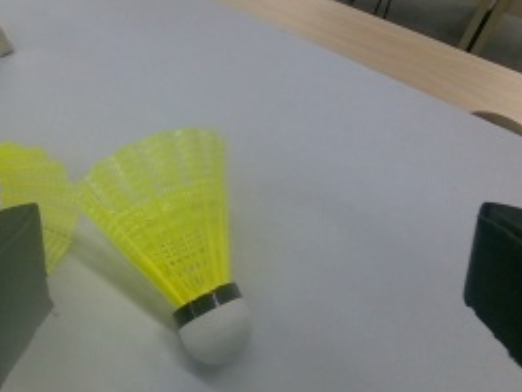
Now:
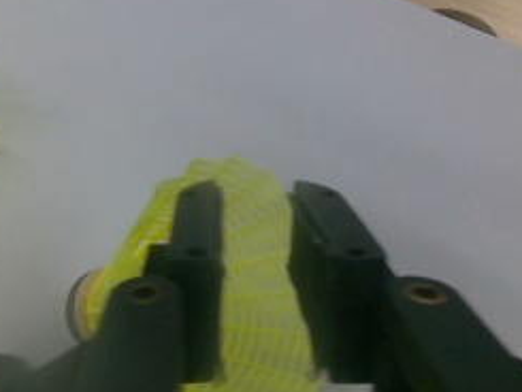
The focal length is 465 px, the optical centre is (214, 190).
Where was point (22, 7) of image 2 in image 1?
[95, 98]
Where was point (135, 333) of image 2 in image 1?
on the gripper
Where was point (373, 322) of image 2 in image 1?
on the gripper
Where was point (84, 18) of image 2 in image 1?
[154, 110]
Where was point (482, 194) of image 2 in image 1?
out of view
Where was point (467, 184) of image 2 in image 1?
out of view
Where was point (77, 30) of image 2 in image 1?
[148, 122]
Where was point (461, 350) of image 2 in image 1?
on the gripper
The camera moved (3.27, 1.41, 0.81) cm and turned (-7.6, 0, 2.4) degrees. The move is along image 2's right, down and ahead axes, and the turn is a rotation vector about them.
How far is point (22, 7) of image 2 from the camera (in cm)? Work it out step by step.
Same point in image 1: (95, 98)
Lens distortion: small
Without the rotation = (95, 98) rotated by (7.6, 0, -2.4) degrees = (86, 37)
Parallax in x = 86 - 22 = 64 px
Pixels from centre = 86 - 214 = -128 px
Depth = (focal length * move right - pixels from centre * move ahead) / parallax = (465 * 3.27 - (-128) * 0.81) / 64 = (1520.55 - (-103.68)) / 64 = 1624.23 / 64 = 25.4 cm
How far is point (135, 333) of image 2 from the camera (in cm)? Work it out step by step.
Same point in image 1: it moves with the camera, so can't triangulate
Estimated depth ≈ 6.3 cm
